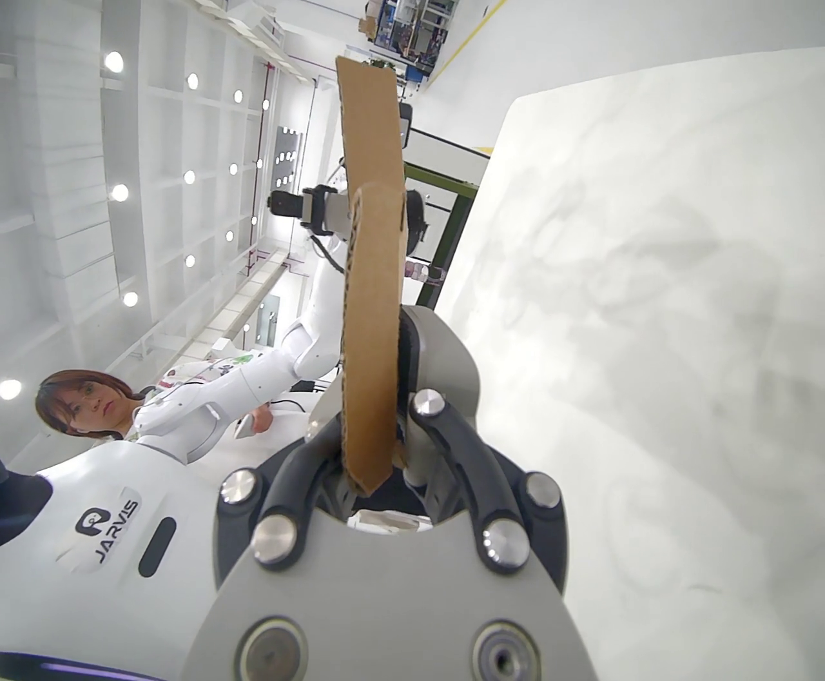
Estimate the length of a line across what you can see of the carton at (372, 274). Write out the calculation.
Real size ≈ 1.7 cm
Opposite edges: (345, 275), (404, 274)
Size in the image = √((404 - 345)² + (275 - 274)²) = 59 px
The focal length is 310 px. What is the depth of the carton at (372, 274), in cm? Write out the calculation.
Distance from the camera = focal length · real size / size in the image = 310 · 1.7 / 59 = 8.9 cm
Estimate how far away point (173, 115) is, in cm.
439.9
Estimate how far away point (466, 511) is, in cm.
6.5
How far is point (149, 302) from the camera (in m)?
5.125
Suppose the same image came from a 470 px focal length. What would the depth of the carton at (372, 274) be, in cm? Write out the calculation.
Distance from the camera = focal length · real size / size in the image = 470 · 1.7 / 59 = 13.5 cm
